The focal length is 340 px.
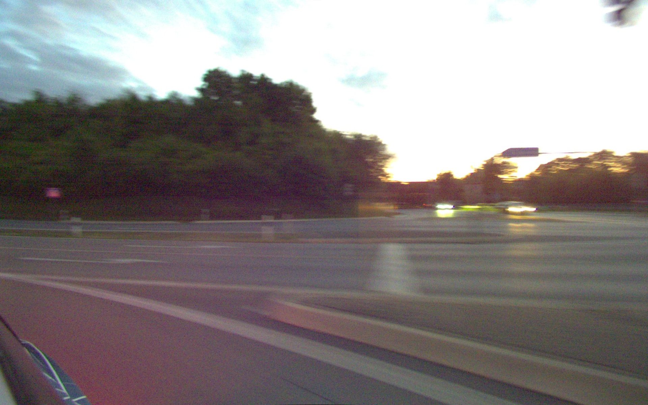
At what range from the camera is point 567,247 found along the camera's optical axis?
36.5 ft

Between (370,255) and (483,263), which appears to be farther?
(370,255)

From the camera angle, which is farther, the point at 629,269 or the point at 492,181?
the point at 492,181

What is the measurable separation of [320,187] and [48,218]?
28.4 m

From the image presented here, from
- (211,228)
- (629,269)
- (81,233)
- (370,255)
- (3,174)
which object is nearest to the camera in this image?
(629,269)

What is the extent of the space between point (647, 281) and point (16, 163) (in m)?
54.2

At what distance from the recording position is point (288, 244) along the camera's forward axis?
44.5ft

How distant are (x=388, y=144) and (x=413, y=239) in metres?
37.3

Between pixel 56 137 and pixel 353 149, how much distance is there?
4380 cm

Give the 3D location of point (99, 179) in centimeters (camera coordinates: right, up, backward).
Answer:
(-2281, 227, -3499)

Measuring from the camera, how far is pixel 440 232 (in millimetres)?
16545

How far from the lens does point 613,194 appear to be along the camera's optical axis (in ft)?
170

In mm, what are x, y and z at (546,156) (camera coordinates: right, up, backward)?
(19799, 3764, -29309)

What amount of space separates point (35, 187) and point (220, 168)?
21646mm

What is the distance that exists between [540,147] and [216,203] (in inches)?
1184

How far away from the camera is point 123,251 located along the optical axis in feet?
38.8

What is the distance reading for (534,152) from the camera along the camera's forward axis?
29353mm

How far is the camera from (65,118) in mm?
52550

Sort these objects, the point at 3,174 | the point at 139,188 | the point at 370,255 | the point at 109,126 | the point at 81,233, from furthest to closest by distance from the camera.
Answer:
the point at 109,126, the point at 3,174, the point at 139,188, the point at 81,233, the point at 370,255

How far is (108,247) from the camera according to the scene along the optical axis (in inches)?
519

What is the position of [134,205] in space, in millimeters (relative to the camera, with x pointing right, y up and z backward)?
(-18339, -428, -33465)

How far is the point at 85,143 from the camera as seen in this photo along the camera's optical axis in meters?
35.7

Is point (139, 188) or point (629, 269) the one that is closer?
point (629, 269)
